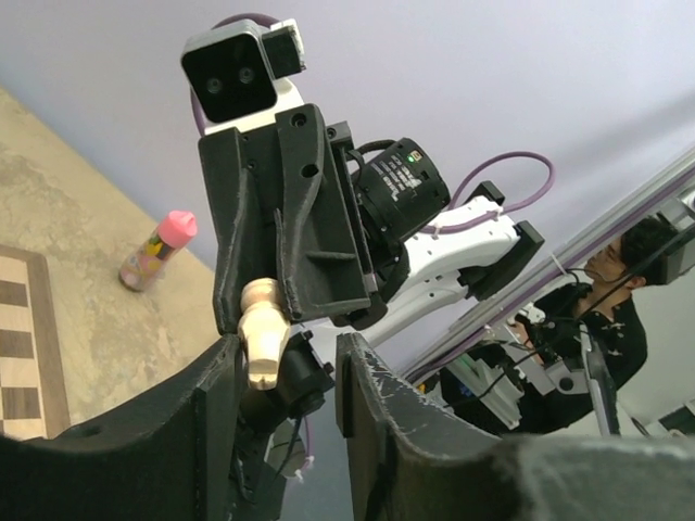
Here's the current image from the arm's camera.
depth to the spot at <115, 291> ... 592 millimeters
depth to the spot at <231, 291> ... 151 millimeters
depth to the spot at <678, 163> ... 719 millimeters
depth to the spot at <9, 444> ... 36 millimeters
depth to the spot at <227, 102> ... 249 millimeters
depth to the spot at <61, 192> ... 639 millimeters
